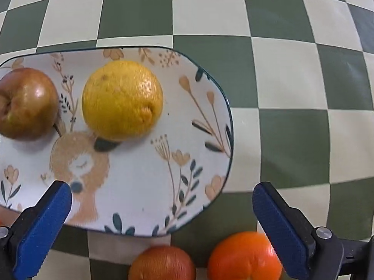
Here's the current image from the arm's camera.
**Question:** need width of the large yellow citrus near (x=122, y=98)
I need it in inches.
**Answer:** Roughly 2.3 inches.

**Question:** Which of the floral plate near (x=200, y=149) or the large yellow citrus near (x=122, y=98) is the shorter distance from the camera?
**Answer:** The large yellow citrus is closer to the camera.

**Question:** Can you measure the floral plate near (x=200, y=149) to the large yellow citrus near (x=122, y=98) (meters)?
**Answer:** Best guess: 0.080 meters.

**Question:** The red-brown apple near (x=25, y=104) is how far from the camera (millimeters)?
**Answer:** 162 millimeters from the camera.

